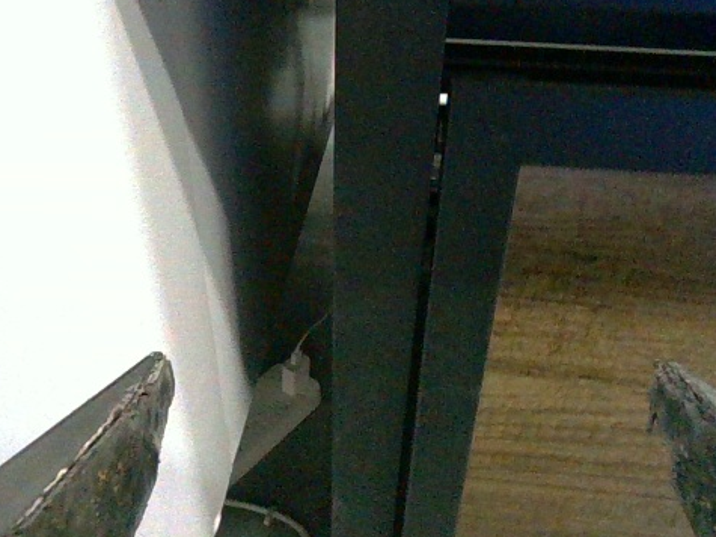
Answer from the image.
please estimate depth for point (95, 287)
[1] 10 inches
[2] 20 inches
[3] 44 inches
1

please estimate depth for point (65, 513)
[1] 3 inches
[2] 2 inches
1

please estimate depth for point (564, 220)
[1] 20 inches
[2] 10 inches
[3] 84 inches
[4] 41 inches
2

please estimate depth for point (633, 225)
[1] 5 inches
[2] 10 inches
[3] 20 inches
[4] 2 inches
2

